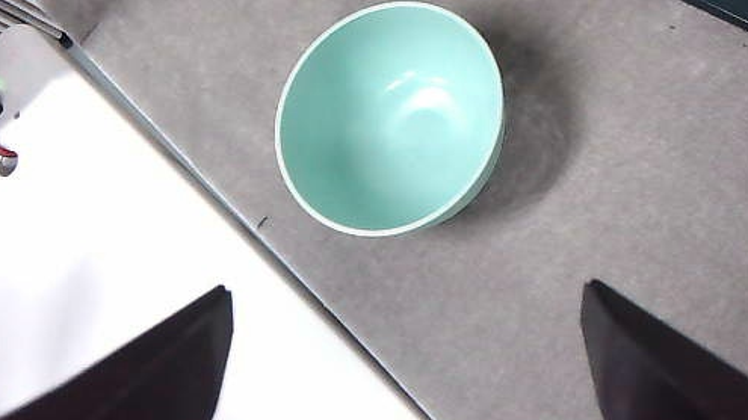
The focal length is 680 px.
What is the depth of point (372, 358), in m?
0.358
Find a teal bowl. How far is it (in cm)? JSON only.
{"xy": [390, 118], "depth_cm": 38.3}
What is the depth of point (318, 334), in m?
0.366
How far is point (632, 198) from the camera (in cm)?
32.6
